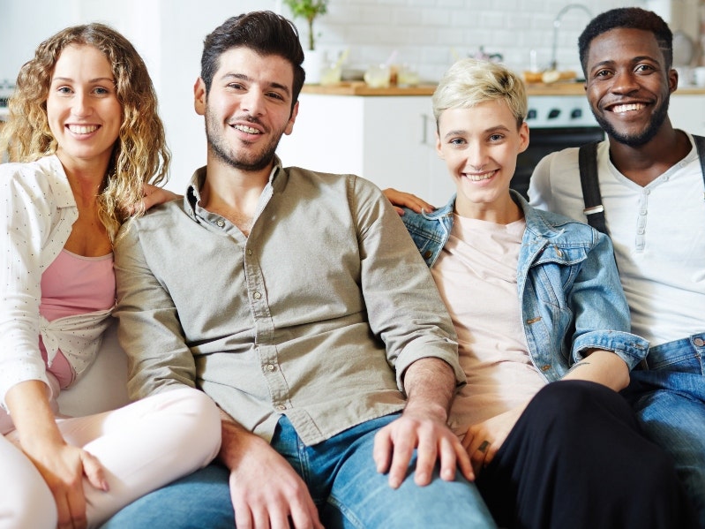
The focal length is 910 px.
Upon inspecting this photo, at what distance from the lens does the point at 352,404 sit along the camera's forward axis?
153cm

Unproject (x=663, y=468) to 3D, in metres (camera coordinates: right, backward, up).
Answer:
(0.45, -1.29, -0.29)

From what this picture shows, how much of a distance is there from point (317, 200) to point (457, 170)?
0.94 ft

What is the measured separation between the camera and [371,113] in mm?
3582

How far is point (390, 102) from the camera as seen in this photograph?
142 inches

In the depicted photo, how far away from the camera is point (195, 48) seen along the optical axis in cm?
396

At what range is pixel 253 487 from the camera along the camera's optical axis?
4.47 feet

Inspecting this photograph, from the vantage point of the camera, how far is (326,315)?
1.65 meters

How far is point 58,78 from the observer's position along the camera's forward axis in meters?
1.67

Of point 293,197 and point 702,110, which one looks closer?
point 293,197

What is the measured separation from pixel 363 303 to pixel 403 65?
250cm

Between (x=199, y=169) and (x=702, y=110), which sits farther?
(x=702, y=110)

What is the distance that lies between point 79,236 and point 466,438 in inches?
29.9

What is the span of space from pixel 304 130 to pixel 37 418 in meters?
2.71

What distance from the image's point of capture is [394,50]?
4.37m

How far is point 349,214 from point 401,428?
0.48m

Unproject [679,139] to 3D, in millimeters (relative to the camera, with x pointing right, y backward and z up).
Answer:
(696, -1906, 266)

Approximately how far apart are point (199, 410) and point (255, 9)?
3027 millimetres

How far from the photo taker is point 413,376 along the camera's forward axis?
1.55 m

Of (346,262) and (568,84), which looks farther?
(568,84)

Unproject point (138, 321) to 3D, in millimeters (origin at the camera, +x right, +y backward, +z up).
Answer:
(-371, -1600, -100)
